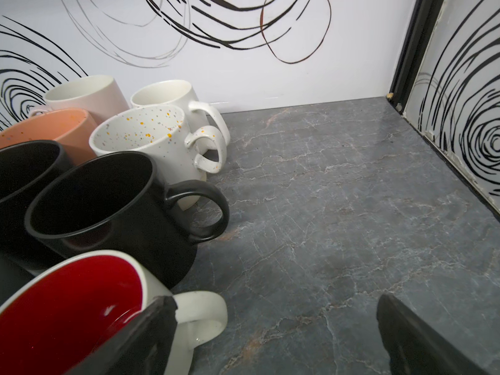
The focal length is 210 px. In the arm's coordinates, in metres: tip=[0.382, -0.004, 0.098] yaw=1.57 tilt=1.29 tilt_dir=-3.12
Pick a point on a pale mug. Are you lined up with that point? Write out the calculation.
Pale mug: pixel (184, 98)
Going straight down, the gripper lands at: (283, 352)
Gap right in the image ≈ -0.114 m
Gap up in the image ≈ 0.236 m
Image right, in the arm's axes = (cos(yaw), sin(yaw)) = (cos(1.57), sin(1.57)) = (0.001, 1.000)
Image up, in the arm's axes = (-sin(yaw), cos(yaw)) = (-1.000, 0.001)
Move = gap right × image right + gap up × image up = -0.114 × (0.001, 1.000) + 0.236 × (-1.000, 0.001) = (-0.236, -0.114) m
Goal = tip + move = (0.382, -0.004) + (-0.236, -0.114) = (0.146, -0.118) m
Distance to move = √((-0.236)² + (-0.114)²) = 0.262 m
Lined up (within 0.02 m)? 0.262 ≥ 0.02, so no
